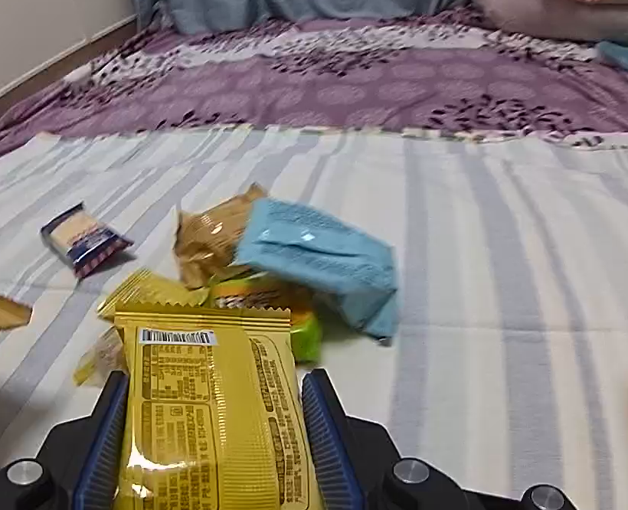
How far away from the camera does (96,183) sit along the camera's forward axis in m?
0.543

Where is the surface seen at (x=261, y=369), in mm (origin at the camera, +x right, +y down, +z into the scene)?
(-13, 30, 120)

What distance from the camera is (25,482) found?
0.205 ft

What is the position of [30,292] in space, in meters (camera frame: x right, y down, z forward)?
(-0.234, 0.032, 0.341)

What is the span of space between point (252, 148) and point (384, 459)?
25.42 inches

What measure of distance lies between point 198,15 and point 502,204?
1.393 m

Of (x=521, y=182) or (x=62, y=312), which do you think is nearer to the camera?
(x=62, y=312)

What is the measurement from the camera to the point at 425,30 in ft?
3.967

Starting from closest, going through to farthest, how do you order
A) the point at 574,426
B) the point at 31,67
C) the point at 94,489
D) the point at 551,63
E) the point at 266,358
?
1. the point at 94,489
2. the point at 266,358
3. the point at 574,426
4. the point at 551,63
5. the point at 31,67

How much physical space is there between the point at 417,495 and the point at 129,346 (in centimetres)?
8.1

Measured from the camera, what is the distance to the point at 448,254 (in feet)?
1.118

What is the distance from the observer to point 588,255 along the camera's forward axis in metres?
0.323

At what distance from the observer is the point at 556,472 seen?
0.193 m

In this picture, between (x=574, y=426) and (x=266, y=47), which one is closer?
(x=574, y=426)

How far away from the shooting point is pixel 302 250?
0.922 feet

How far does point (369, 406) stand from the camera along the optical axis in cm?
23.9

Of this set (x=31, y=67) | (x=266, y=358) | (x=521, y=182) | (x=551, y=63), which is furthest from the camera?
(x=31, y=67)

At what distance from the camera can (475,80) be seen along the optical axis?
887 mm

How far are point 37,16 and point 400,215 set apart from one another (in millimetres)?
1176

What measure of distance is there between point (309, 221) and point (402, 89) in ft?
2.164

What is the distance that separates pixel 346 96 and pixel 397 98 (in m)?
0.098

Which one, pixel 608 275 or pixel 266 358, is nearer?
pixel 266 358

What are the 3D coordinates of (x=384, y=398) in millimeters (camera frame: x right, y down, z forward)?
(40, 75, 243)
